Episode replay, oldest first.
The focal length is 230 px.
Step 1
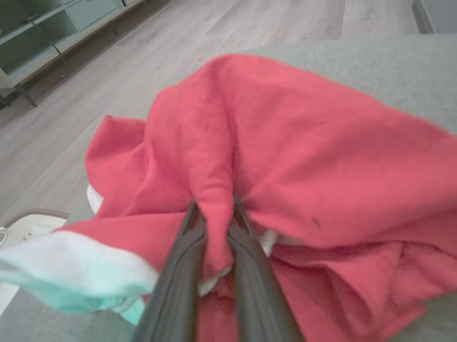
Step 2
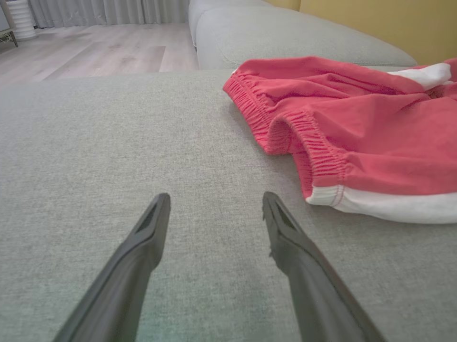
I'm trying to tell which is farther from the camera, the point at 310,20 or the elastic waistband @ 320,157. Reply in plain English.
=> Looks like the point at 310,20.
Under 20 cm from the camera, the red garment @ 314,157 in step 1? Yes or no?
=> yes
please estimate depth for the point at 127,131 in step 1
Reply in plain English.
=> The camera is 14.2 cm from the point at 127,131 in step 1.
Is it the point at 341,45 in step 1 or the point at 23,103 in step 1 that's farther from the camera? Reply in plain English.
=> The point at 23,103 in step 1, I'd say.
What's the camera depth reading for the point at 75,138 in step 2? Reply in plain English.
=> 20.3 cm.
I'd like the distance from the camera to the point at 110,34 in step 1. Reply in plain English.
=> Around 188.9 cm.
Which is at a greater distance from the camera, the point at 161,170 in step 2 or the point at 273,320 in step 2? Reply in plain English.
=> I think the point at 161,170 in step 2.
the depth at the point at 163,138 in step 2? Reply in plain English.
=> Roughly 20.2 cm from the viewpoint.
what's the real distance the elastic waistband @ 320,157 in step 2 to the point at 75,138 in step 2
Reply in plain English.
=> Around 20.4 cm.
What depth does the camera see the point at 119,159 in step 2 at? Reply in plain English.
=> Close to 18.1 cm.
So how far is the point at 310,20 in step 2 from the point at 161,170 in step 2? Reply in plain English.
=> That's roughly 101.0 cm.
